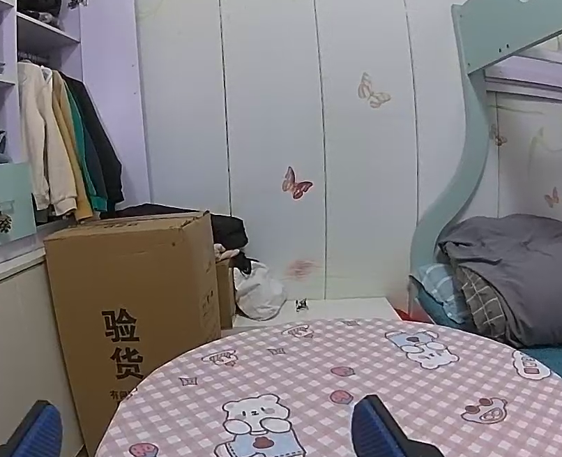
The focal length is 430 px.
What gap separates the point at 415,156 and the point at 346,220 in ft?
1.32

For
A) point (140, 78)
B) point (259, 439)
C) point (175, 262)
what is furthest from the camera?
point (140, 78)

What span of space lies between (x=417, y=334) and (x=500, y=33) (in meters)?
1.19

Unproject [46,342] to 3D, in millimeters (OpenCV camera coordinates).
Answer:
(-679, 321, 1087)

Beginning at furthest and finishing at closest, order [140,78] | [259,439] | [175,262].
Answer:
[140,78]
[175,262]
[259,439]

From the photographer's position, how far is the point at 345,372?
524mm

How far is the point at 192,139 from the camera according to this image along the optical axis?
172.9 centimetres

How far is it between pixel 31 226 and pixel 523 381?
1308 millimetres

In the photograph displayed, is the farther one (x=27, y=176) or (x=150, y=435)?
(x=27, y=176)

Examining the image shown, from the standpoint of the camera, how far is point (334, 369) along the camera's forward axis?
533mm

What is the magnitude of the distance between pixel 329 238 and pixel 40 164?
114.1 cm

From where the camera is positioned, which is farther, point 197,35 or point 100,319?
point 197,35

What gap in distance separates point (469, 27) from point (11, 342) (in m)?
1.94

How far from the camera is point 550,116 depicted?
1651 mm

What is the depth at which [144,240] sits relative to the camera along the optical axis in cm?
107.1

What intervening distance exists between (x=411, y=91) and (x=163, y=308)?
1309 mm

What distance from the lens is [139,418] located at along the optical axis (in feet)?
1.36

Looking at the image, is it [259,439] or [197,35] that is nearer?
[259,439]

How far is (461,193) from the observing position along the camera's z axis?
1.72m

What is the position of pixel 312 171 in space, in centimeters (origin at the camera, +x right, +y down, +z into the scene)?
(13.2, -23.1, 174.7)

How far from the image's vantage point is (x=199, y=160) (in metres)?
1.74

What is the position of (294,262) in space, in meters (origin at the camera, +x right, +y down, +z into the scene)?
(0.057, 0.141, 1.800)

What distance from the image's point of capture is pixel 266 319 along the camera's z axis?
158.4cm
